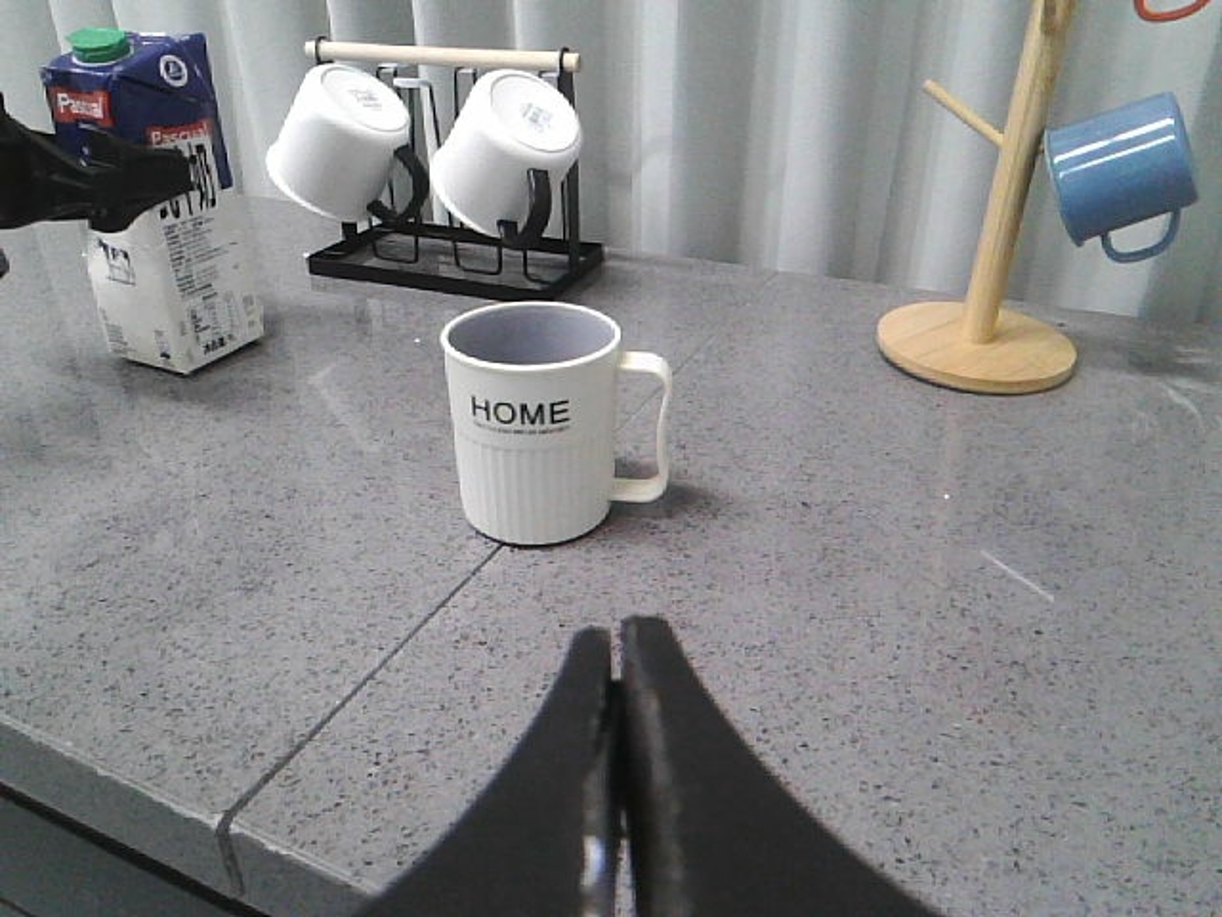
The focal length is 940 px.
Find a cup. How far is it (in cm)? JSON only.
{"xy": [531, 367], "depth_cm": 40.1}
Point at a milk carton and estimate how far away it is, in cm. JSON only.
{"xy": [172, 277], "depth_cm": 58.8}
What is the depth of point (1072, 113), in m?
0.70
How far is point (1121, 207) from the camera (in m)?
0.55
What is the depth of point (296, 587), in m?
0.43
